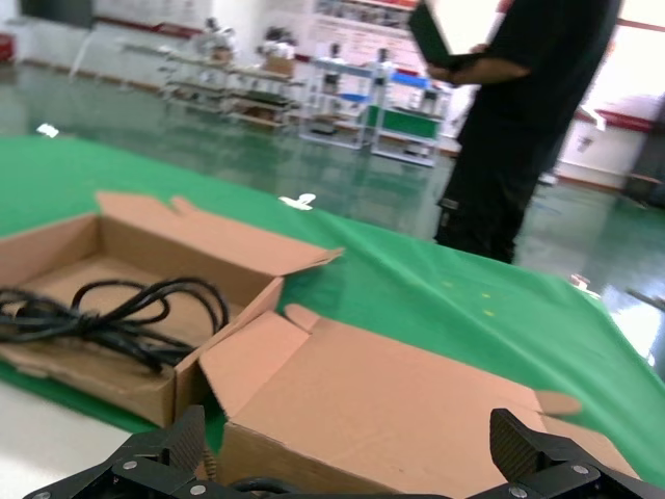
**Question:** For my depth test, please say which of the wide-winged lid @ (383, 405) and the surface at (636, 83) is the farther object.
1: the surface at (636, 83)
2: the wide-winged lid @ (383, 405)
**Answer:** 1

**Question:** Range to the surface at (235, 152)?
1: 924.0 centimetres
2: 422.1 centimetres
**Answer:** 2

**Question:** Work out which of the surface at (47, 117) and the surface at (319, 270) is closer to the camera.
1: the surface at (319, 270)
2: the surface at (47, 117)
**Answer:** 1

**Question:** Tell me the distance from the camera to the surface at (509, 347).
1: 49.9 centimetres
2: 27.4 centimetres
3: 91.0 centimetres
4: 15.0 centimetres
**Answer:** 1

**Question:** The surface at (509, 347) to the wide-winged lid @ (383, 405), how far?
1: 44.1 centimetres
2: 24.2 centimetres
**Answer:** 2

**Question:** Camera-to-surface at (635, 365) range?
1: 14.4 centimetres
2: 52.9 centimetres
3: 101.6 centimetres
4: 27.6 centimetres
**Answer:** 2

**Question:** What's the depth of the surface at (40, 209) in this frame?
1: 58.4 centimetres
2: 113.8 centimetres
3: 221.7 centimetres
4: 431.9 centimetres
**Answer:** 1

